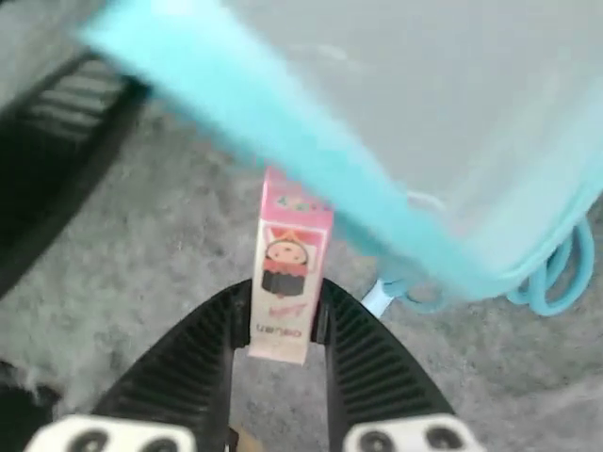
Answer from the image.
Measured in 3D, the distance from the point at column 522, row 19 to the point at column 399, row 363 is 12.8 cm.
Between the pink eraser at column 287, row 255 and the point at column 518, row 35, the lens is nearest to the pink eraser at column 287, row 255.
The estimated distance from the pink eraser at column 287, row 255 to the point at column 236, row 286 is 2.3 cm.
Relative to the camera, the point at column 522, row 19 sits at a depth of 14.9 cm.
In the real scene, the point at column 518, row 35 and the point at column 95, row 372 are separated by 24.2 cm, point to point.
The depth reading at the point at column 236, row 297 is 12.0 cm.
